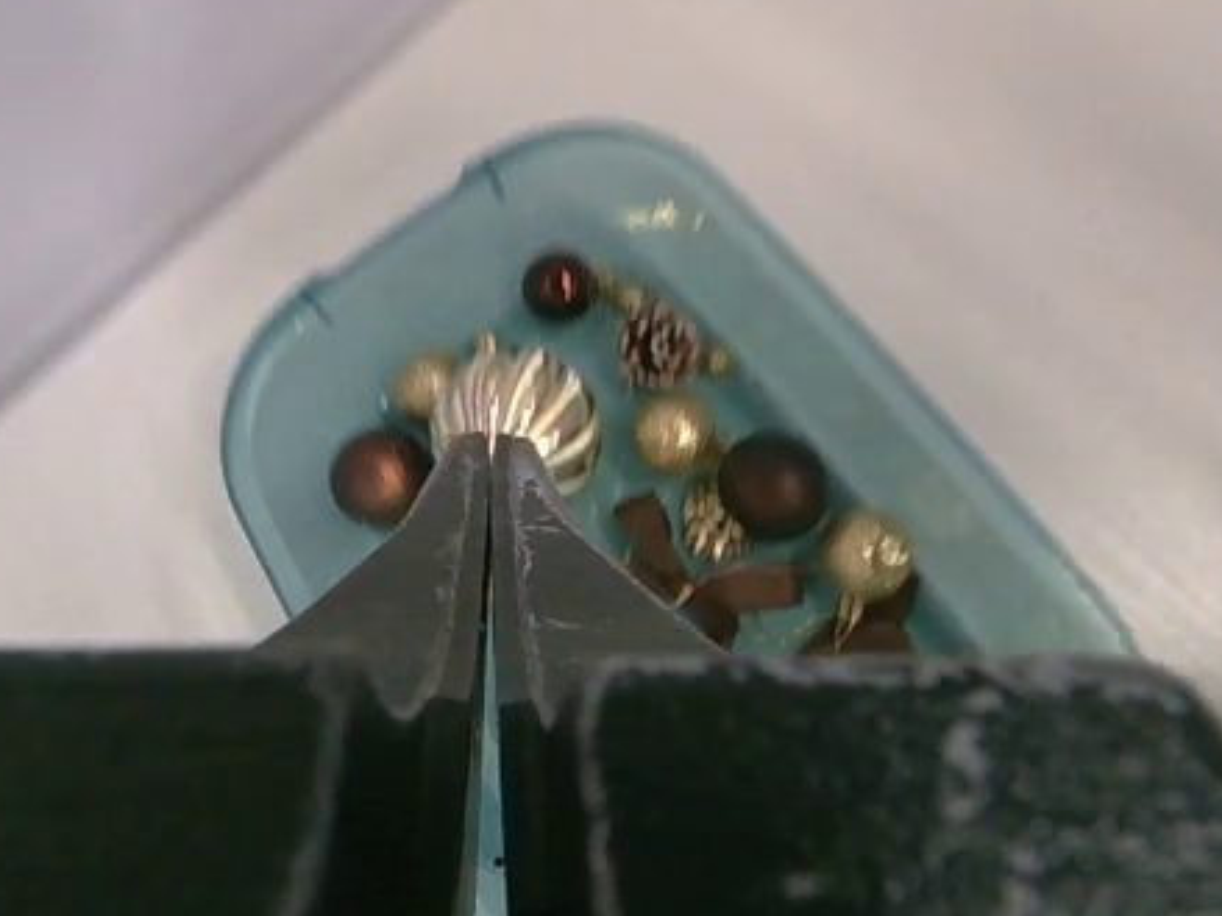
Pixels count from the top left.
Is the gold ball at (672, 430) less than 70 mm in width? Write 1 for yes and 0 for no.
1
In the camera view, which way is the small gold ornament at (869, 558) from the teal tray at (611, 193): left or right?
Right.
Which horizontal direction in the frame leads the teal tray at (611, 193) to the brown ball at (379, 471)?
Left.
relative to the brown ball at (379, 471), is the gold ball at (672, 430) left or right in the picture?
Right.
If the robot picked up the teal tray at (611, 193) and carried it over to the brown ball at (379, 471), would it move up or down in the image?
Down.
